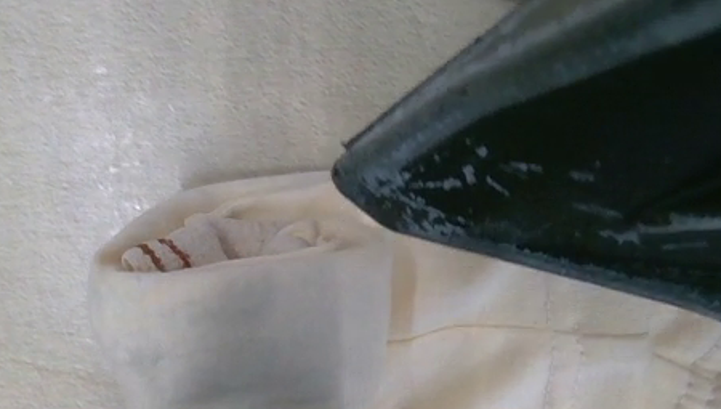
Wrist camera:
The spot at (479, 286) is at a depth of 5.6 inches.
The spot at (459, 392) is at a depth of 5.8 inches.
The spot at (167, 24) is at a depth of 5.2 inches.
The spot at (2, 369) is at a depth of 5.8 inches.
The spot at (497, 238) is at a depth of 3.3 inches.
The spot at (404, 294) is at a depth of 5.5 inches.
